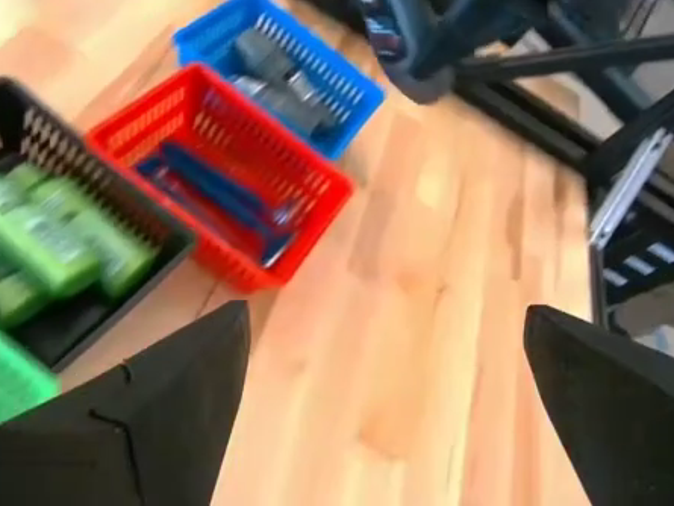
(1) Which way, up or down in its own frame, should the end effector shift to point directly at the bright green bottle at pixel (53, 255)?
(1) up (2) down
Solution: (2) down
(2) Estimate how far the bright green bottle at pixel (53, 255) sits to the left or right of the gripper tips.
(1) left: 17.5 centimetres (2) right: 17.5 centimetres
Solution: (1) left: 17.5 centimetres
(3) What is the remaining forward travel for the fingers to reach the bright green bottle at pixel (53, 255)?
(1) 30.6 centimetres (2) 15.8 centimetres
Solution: (2) 15.8 centimetres
